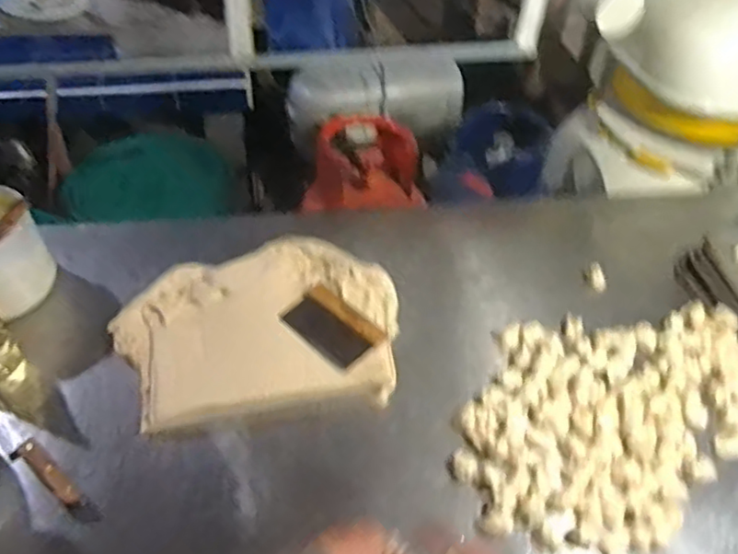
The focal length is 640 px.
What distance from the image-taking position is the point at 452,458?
878 millimetres

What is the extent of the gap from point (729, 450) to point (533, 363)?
0.951 feet

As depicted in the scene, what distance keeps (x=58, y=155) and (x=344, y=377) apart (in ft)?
4.133

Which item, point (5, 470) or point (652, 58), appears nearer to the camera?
point (5, 470)

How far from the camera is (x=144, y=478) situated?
2.800 feet

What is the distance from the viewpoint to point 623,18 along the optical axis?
4.268 feet

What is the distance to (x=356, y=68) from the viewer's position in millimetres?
1639

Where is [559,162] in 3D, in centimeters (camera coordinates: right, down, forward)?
(47.6, -28.5, 160.1)

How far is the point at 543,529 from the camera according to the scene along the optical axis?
0.810m

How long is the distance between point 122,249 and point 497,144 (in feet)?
2.772

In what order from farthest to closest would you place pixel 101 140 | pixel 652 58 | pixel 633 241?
pixel 101 140
pixel 652 58
pixel 633 241

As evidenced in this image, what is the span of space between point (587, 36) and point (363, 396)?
139.5cm

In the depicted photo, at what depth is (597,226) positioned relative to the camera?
1.311 metres

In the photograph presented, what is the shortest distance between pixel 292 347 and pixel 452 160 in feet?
2.786

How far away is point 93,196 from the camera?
5.770ft

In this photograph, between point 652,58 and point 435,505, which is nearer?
point 435,505

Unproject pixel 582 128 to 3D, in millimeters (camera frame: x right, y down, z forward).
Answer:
(531, -371, 1603)

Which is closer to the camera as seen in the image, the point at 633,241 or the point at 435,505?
the point at 435,505

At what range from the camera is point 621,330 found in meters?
1.045

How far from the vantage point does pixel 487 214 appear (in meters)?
1.291

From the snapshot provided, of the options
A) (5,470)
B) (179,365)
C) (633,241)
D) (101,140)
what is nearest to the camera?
(5,470)

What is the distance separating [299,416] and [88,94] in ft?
4.219

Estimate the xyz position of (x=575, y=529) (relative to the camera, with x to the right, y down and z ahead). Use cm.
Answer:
(26.1, 31.9, 81.1)
